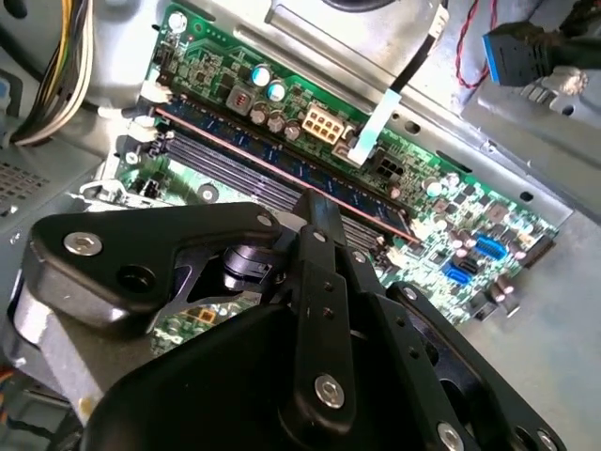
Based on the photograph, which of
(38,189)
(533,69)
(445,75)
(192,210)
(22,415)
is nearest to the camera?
(192,210)

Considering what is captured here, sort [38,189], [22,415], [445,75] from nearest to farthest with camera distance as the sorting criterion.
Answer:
[38,189] → [445,75] → [22,415]

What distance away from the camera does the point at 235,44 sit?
0.561ft

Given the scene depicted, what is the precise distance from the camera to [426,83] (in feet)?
0.64

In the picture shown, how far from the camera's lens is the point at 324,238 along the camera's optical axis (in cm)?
12.4

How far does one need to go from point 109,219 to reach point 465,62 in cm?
18.5

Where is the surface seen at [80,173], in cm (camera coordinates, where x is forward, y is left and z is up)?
(18.7, 11.1, 2.6)

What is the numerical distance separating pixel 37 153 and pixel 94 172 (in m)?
0.03

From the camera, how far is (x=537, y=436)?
0.08m

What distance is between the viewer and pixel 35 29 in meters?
0.18

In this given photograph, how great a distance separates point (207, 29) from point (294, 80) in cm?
4.5

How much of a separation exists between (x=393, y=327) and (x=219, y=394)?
4.4cm

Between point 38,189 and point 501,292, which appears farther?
point 501,292

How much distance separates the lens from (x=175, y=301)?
90mm

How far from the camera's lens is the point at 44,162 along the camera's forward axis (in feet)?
0.59

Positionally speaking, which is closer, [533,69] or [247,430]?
[247,430]

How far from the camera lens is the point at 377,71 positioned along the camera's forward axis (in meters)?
0.19

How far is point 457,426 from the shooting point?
67mm

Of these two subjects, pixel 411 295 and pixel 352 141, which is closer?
pixel 411 295

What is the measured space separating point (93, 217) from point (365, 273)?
7.7 cm

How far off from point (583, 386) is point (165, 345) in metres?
0.25

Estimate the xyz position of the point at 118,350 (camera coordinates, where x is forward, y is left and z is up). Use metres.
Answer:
(0.065, 0.032, -0.022)

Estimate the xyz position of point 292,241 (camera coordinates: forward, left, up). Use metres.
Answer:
(0.120, 0.002, -0.005)
